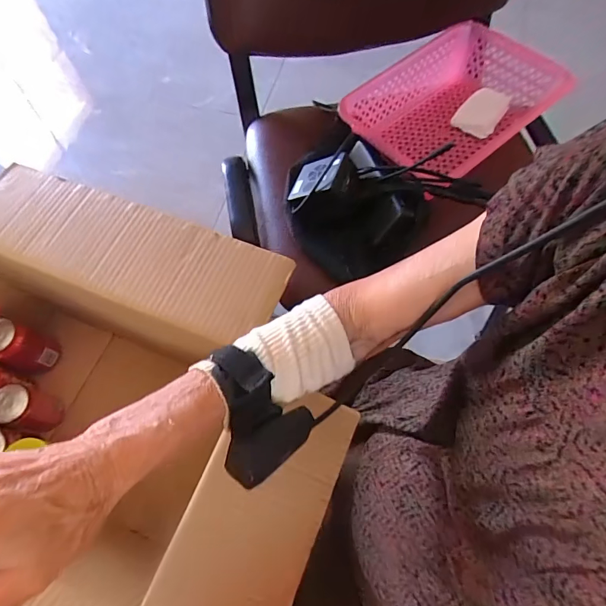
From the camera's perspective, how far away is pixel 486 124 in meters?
0.669

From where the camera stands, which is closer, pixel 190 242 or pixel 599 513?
pixel 599 513

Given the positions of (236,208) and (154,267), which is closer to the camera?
(154,267)

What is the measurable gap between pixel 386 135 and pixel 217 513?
0.609m

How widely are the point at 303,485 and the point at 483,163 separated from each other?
18.64 inches

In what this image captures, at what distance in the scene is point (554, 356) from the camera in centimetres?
23.1

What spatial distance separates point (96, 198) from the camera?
538 mm

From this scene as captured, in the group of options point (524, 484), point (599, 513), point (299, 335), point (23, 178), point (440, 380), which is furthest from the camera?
point (23, 178)

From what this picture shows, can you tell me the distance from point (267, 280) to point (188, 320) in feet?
0.348

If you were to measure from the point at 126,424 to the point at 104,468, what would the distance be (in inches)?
1.31

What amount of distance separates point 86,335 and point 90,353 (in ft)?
0.105

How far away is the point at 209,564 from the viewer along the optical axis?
0.389m

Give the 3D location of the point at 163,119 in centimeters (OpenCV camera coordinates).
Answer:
(-47.3, -62.5, 139.0)

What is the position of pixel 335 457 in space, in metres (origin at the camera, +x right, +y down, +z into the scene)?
(0.036, 0.170, 0.448)

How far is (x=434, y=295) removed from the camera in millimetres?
287

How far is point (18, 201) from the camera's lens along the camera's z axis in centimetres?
54.4

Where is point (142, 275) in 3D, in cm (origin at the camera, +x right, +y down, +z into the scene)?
(-19.9, -3.4, 50.6)

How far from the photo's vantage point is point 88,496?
9.10 inches

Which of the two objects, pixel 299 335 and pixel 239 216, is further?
pixel 239 216

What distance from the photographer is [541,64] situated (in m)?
0.645

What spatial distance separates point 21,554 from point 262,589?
10.39 inches

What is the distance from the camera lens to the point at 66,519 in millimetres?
219

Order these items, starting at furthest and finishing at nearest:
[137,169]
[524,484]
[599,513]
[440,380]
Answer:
[137,169] > [440,380] > [524,484] > [599,513]
